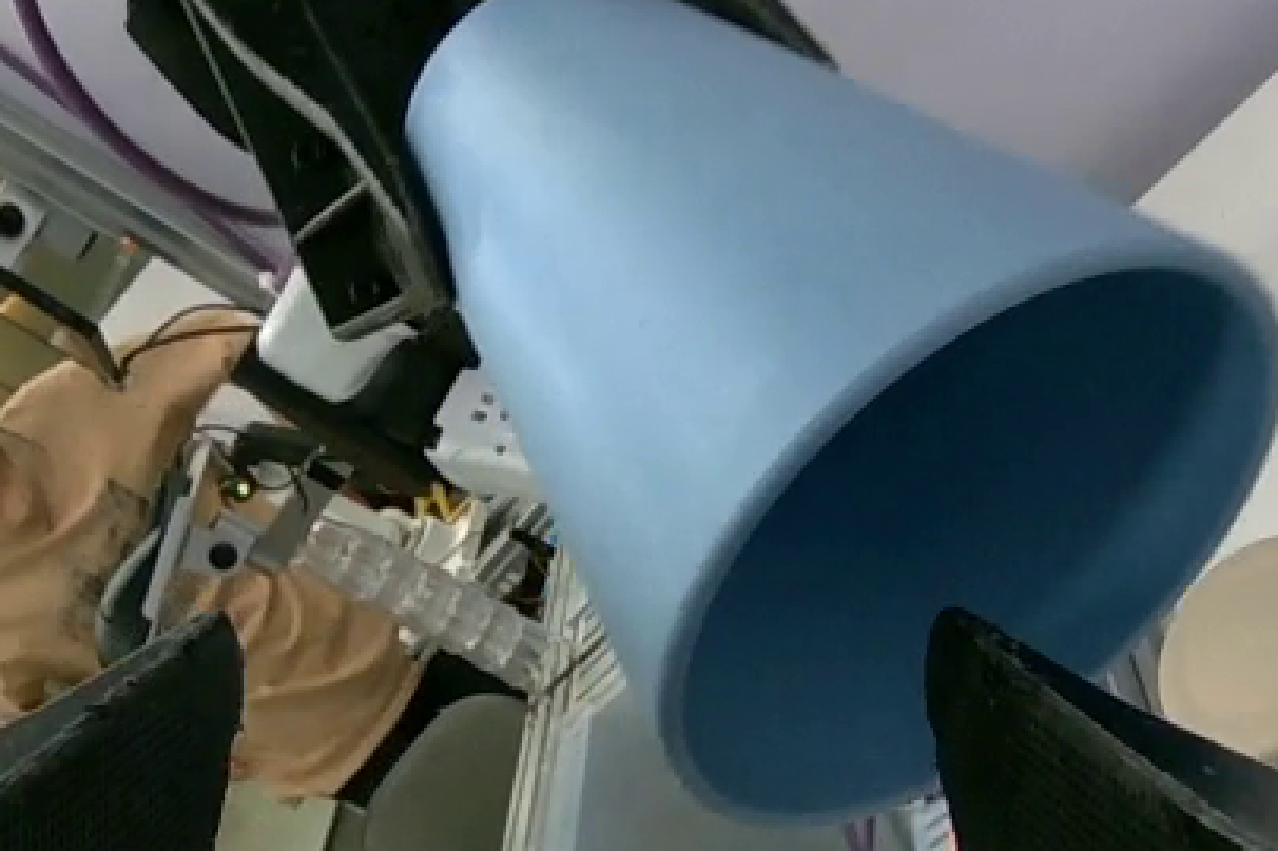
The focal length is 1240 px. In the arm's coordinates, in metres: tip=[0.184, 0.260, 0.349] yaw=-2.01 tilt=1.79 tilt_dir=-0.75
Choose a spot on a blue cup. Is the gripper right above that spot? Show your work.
Blue cup: at (843, 371)
Going straight down, the gripper lands at: (723, 719)
Gap right in the image: about 0.048 m
Gap up in the image: about -0.018 m (measured parallel to the ground, though from here the point appears above the landing spot)
Image right, in the arm's axes = (cos(yaw), sin(yaw)) = (cos(-2.01), sin(-2.01)) = (-0.425, -0.905)
Image up, in the arm's axes = (-sin(yaw), cos(yaw)) = (0.905, -0.425)
Move = gap right * image right + gap up * image up = 0.048 * (-0.425, -0.905) + (-0.018) * (0.905, -0.425) = (-0.037, -0.036) m
Goal = tip + move = (0.184, 0.260) + (-0.037, -0.036) = (0.147, 0.224) m
Distance to move = sqrt((-0.037)^2 + (-0.036)^2) = 0.052 m
Lined up (within 0.02 m)? 0.052 >= 0.02, so no
